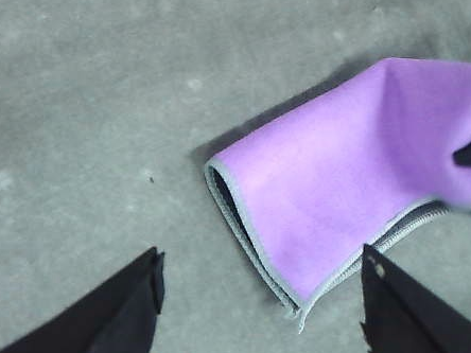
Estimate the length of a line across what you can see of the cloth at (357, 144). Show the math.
Physical size ≈ 12.5 cm
Edges: (326, 94), (411, 229)
Size in pixels = √((411 - 326)² + (229 - 94)²) = 160 px
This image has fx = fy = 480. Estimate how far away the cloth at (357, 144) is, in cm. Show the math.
Distance from the camera = focal length · physical size / size in pixels = 480 · 12.5 / 160 = 37.5 cm
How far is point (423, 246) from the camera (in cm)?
38.7
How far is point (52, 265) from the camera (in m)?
0.275
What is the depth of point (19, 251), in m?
0.269
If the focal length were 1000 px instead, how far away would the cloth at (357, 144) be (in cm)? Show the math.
Distance from the camera = focal length · physical size / size in pixels = 1000 · 12.5 / 160 = 78.1 cm
